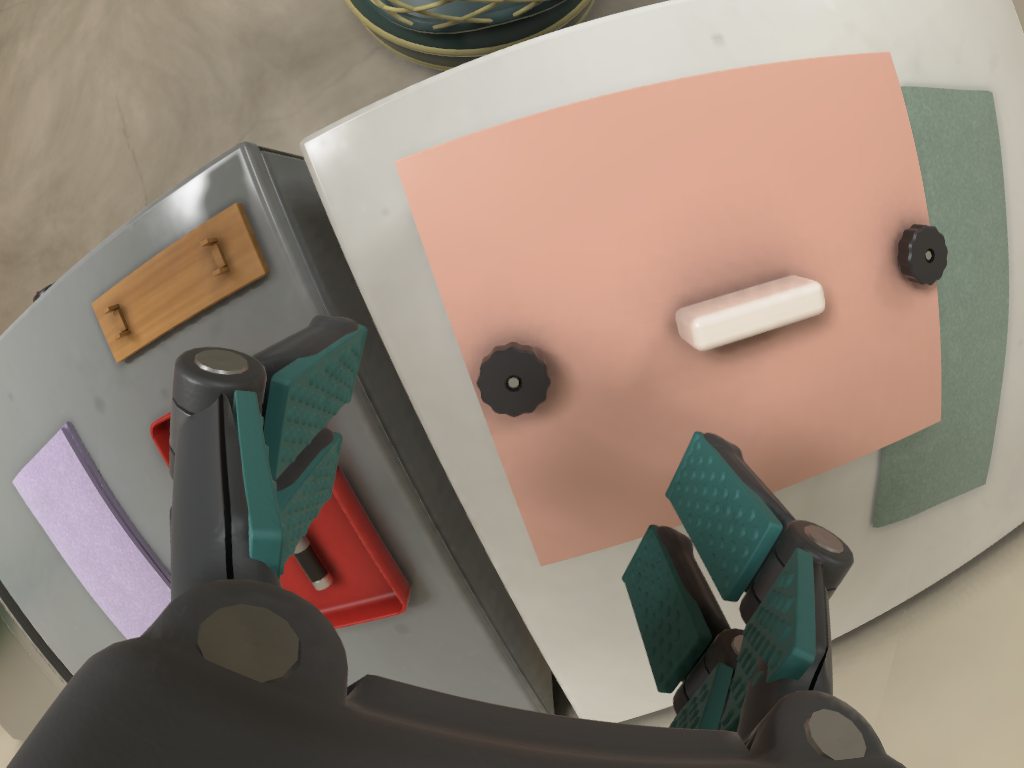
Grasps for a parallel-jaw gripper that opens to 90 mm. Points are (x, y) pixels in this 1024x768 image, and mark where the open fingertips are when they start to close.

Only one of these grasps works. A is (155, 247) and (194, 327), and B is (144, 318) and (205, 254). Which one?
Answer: A

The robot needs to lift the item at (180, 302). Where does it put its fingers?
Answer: [[154, 241], [194, 335]]

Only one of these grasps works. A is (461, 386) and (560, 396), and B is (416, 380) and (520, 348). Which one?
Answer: A

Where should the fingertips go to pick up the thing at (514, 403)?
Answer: [[452, 374], [574, 374]]

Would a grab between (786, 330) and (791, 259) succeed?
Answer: Yes

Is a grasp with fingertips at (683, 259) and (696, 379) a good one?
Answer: Yes

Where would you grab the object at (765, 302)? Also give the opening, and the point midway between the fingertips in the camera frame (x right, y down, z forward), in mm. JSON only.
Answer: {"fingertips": [[733, 264], [749, 347]], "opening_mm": 36, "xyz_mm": [95, -32, 202]}

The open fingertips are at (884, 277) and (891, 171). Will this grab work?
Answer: No

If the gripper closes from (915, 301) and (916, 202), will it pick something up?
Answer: Yes

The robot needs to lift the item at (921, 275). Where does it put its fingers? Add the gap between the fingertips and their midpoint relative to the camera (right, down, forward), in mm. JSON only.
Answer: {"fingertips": [[909, 303], [917, 201]], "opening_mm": 50, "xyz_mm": [192, -63, 195]}

